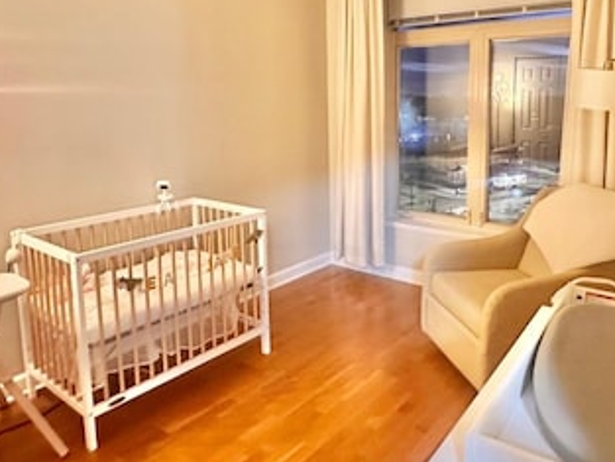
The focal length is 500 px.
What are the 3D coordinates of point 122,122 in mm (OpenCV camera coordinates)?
(-940, -590, 2691)

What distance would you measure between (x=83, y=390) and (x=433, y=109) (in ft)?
8.92

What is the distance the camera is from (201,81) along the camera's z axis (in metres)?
2.99

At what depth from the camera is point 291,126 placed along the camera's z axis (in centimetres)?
360

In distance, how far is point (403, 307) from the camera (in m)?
3.25

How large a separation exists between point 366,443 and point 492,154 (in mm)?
2059

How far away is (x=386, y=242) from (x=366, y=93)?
1130 millimetres

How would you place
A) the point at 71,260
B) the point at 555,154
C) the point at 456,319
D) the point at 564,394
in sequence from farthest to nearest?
the point at 555,154 > the point at 456,319 > the point at 71,260 > the point at 564,394

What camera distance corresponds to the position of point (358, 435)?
6.96 ft

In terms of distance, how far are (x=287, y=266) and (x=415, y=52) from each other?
1850 mm

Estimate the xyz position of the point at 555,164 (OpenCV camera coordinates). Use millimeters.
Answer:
(1578, -430, 2941)

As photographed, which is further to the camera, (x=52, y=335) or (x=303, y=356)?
(x=303, y=356)

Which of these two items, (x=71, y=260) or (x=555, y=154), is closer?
(x=71, y=260)

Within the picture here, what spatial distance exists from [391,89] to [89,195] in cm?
212

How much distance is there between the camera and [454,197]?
3563 millimetres

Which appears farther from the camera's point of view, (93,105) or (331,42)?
(331,42)

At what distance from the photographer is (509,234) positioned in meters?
2.62

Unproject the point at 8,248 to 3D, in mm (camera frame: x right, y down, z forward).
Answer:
(-1277, 48, 2388)

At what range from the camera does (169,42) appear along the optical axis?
2783mm

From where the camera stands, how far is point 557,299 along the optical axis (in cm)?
145

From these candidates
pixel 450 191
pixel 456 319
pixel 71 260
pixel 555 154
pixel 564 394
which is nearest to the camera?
pixel 564 394

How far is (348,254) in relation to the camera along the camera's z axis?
393 cm

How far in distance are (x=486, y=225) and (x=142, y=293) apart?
7.38 ft
